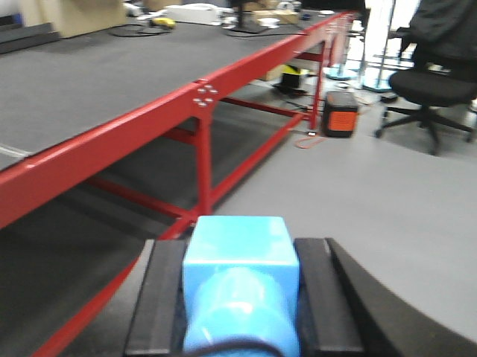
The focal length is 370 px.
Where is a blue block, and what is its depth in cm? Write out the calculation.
Pixel: (238, 250)
Edges: (182, 286), (298, 286)
Apparent span = 298 - 182 = 116 px
Actual span ≈ 3.1 cm
Depth = focal length * actual span / apparent span = 370 * 3.1 / 116 = 9.9 cm
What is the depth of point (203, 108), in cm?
131.8
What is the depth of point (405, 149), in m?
2.502
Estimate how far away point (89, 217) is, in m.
1.863
